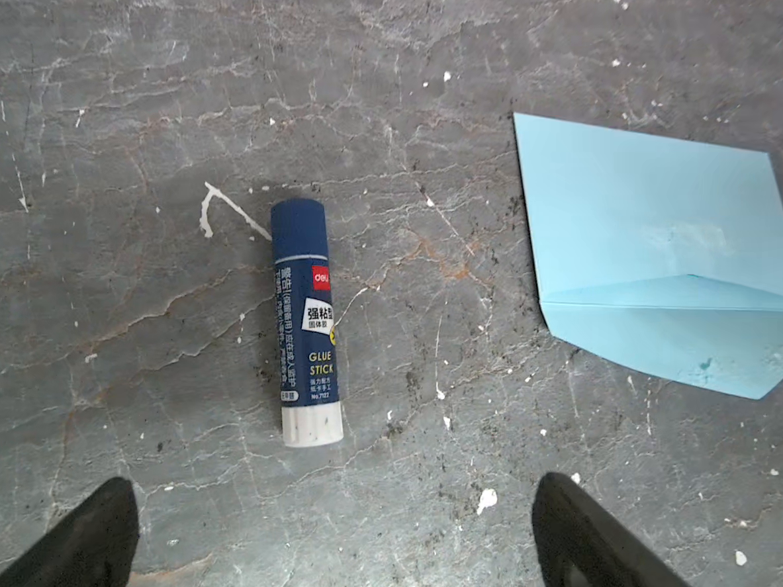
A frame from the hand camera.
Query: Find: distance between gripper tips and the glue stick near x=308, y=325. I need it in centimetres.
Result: 9.5
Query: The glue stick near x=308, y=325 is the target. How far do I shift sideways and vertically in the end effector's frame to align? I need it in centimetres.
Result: left 1.0, then down 2.1
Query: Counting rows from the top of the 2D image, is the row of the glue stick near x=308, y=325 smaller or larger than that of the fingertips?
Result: smaller
